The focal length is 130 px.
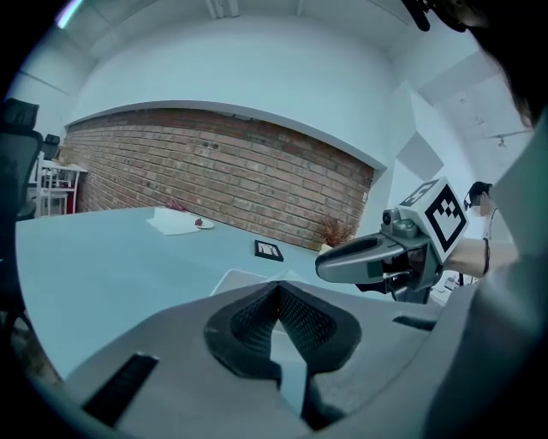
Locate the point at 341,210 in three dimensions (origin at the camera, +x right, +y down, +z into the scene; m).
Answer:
(0.435, -0.053, 0.799)

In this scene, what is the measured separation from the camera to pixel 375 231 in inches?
25.93

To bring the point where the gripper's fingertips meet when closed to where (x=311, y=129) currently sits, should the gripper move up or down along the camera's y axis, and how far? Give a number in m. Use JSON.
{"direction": "up", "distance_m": 0.549}

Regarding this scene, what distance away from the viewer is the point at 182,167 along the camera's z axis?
2.314 feet

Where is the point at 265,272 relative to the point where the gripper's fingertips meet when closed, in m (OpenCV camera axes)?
(-0.039, 0.108, 0.259)

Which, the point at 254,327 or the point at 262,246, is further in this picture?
the point at 262,246

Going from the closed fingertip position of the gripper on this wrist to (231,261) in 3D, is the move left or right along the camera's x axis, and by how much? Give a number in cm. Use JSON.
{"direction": "left", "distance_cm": 13.8}

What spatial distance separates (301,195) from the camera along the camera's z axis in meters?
0.772

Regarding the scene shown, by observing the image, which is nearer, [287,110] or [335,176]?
[287,110]

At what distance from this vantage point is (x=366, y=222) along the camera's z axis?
2.465 ft

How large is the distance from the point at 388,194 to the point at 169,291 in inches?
39.43

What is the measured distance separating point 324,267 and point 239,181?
713 millimetres

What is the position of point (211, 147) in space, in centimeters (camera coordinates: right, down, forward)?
(-40.3, -45.0, 70.5)

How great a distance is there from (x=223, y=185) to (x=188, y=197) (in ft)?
0.800

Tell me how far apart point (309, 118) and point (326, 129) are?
0.112 m

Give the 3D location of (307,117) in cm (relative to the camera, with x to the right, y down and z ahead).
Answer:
(17.8, -55.0, 59.2)

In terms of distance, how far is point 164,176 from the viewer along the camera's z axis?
70.0cm

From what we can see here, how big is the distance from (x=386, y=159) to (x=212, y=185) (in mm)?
1120

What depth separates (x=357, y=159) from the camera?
2.509 feet

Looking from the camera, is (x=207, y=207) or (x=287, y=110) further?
(x=207, y=207)

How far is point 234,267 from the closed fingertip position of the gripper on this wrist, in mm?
273

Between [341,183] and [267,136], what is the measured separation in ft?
1.818

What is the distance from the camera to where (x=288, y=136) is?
726 mm

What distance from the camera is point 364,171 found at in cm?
77.8

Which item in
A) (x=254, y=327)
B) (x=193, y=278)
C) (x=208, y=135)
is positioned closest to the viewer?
(x=254, y=327)

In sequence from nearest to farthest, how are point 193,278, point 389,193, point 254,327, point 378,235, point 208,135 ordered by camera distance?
point 254,327, point 378,235, point 193,278, point 389,193, point 208,135

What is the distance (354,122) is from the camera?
604 millimetres
